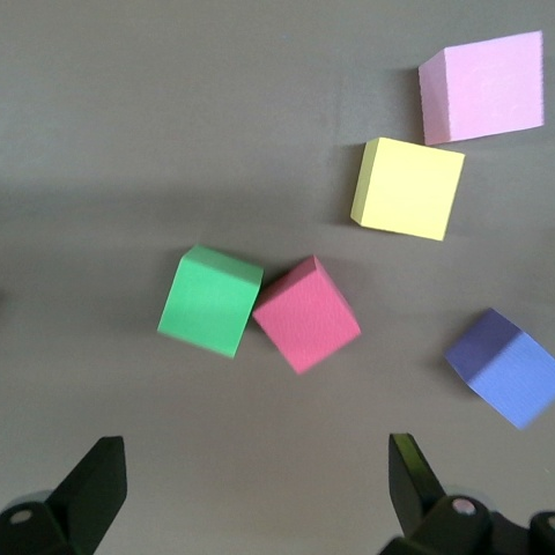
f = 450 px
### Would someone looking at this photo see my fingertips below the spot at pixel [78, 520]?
no

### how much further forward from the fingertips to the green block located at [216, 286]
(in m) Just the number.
0.17

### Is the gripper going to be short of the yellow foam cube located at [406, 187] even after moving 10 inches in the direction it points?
no

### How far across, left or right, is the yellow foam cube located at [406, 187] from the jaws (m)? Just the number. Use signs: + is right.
0.10

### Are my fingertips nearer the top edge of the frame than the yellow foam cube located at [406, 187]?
no

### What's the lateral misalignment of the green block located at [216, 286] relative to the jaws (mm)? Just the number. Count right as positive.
-39

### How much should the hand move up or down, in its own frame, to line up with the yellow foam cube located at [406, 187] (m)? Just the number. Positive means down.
-0.11

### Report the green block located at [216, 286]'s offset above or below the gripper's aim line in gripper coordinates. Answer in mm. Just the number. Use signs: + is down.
-36

